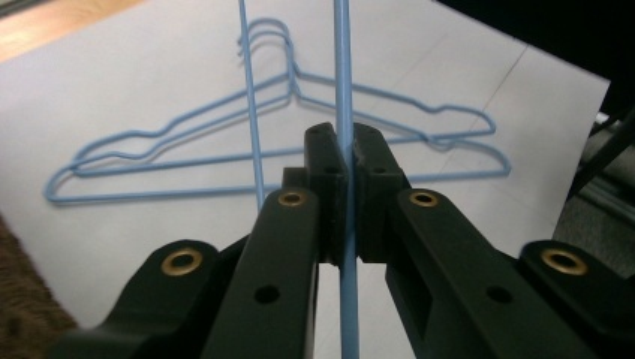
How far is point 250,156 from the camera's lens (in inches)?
11.22

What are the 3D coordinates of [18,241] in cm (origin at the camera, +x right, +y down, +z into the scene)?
(-20.7, 4.3, 22.4)

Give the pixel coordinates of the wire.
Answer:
[345,112]

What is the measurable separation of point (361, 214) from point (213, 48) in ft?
1.089

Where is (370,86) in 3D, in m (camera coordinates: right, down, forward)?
(0.058, -0.102, 0.354)

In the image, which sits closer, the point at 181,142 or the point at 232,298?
the point at 232,298

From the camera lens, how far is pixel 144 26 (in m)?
0.362

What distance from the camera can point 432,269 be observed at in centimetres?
6.3

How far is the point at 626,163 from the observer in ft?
3.989

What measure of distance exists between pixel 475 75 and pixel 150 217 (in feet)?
1.234

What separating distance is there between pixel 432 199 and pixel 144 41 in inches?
14.82

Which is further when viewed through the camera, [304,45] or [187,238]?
[304,45]

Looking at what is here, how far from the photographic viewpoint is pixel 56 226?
234 mm

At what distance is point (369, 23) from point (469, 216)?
0.907ft

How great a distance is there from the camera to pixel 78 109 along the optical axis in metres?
0.290

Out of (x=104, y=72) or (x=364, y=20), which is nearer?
(x=104, y=72)

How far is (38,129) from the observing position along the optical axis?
274mm

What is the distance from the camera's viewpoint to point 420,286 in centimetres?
7.1
